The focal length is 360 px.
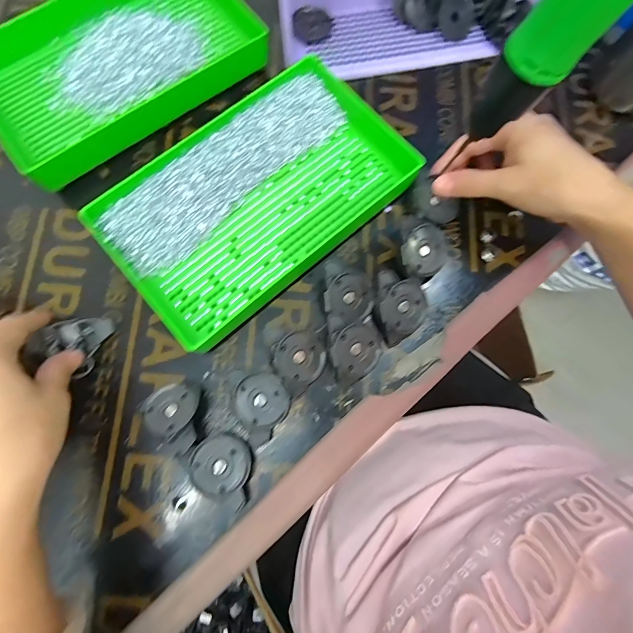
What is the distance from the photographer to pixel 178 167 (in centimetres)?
30.5

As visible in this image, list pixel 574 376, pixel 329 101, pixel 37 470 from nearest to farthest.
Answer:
pixel 37 470 → pixel 329 101 → pixel 574 376

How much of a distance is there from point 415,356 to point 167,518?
0.23 metres

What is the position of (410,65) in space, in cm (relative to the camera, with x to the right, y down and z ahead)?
(9.5, -25.6, 36.9)

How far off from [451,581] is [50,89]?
51.7 cm

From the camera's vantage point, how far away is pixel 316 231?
0.32 meters

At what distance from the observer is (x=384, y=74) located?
1.209 ft

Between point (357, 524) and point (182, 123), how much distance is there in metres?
0.41

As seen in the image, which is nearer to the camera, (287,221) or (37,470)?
(37,470)

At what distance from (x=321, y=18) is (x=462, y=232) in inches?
10.30

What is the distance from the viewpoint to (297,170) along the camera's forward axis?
0.33m

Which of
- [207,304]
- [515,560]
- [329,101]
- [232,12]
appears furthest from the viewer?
[232,12]

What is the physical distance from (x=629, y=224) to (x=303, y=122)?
0.878ft

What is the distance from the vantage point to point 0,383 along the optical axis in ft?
0.67

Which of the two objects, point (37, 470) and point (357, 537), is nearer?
point (37, 470)

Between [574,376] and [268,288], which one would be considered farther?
[574,376]

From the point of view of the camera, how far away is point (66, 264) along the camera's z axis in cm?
31.5

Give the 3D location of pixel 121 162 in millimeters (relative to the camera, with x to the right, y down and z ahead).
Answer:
(-184, -145, 342)

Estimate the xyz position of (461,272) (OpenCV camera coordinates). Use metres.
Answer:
(0.128, -0.039, 0.320)

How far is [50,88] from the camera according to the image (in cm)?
33.7

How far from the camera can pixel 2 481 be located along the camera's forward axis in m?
0.18

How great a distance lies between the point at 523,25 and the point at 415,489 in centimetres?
32.3

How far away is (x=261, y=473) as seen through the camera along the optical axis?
0.28 meters
